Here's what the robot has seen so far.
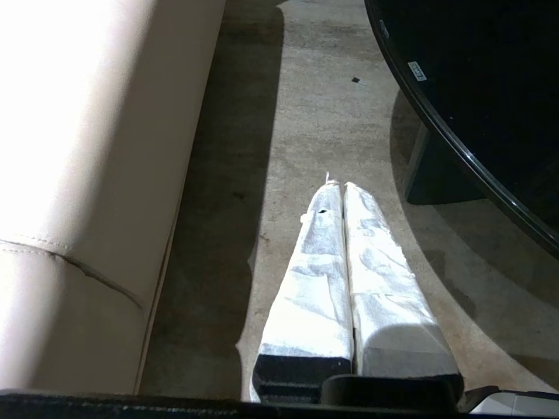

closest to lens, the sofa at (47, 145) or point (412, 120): The sofa at (47, 145)
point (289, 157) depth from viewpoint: 83.5 cm
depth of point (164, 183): 51.8 cm
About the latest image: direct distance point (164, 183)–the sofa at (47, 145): 19.0 cm
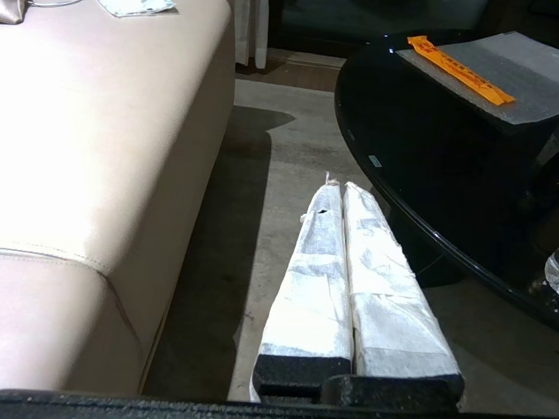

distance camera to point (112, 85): 59.9 cm
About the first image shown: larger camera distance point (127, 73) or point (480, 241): Point (480, 241)
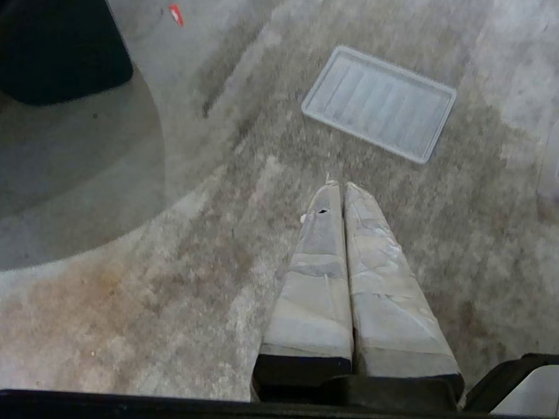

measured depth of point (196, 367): 63.4 cm
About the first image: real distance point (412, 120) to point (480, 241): 32.3 cm
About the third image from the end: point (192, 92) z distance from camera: 61.3 cm
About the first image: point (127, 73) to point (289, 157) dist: 48.0 cm
